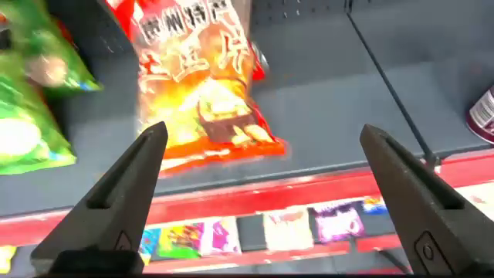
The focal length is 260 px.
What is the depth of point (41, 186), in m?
0.343
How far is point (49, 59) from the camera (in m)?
0.402
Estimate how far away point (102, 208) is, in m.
0.083
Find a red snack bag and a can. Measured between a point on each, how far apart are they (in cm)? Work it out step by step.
Red snack bag: pixel (186, 33), depth ≈ 29.5 cm
Can: pixel (481, 113), depth ≈ 27.2 cm
Offset across the image ≈ 33.1 cm
Depth offset = 29.5 − 27.2 = 2.3 cm
Straight-line distance = √(offset across the image² + depth offset²) = √(33.1² + 2.3²) = 33.2 cm
